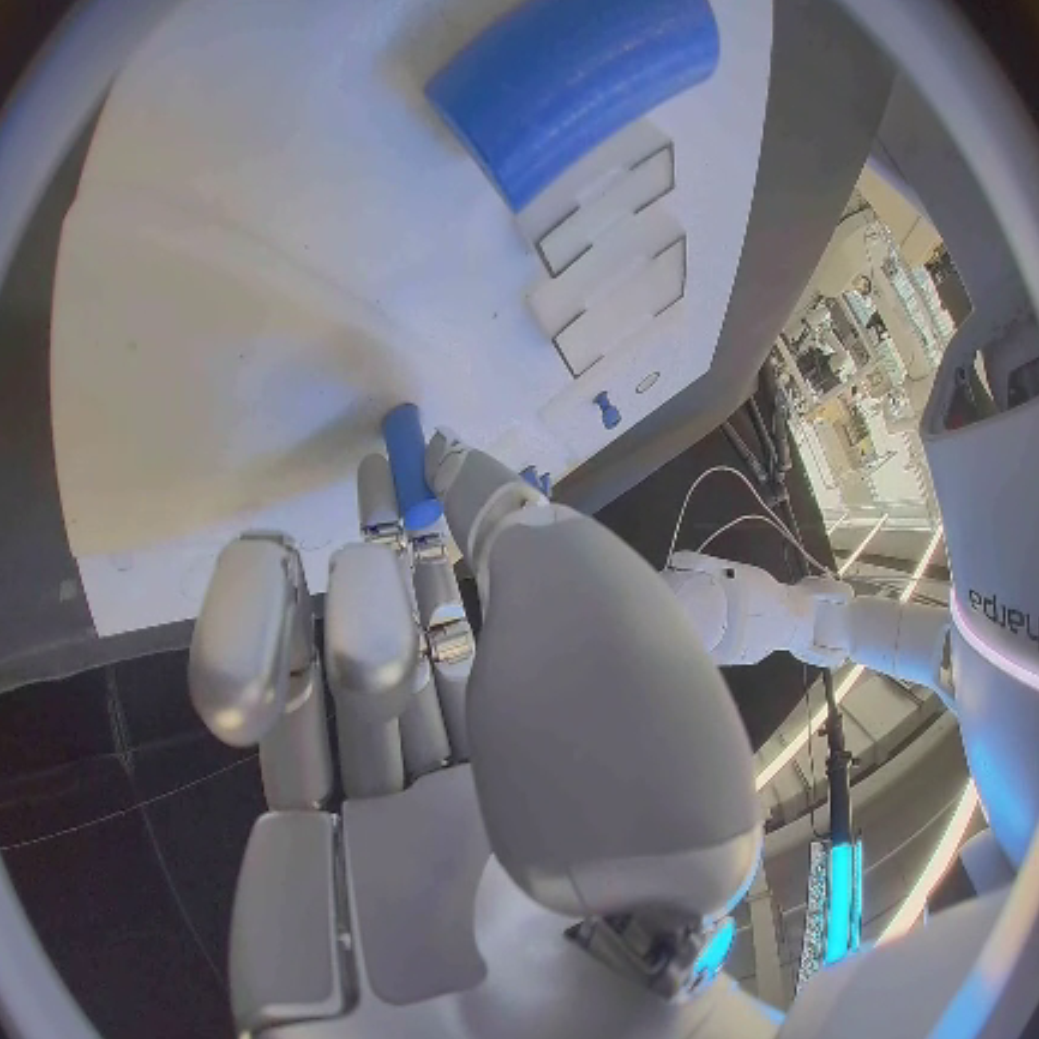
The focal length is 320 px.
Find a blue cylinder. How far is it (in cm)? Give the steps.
Location: (401, 425)
Endpoints: (397, 408), (425, 527)
Apparent size = sqrt((425 - 397)^2 + (527 - 408)^2) = 122 px
Actual size: about 4.5 cm
Distance from the camera = focal length * actual size / apparent size = 320 * 4.5 / 122 = 11.8 cm
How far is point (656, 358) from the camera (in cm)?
20.9
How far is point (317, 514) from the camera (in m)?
0.175
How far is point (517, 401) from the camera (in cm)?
18.5
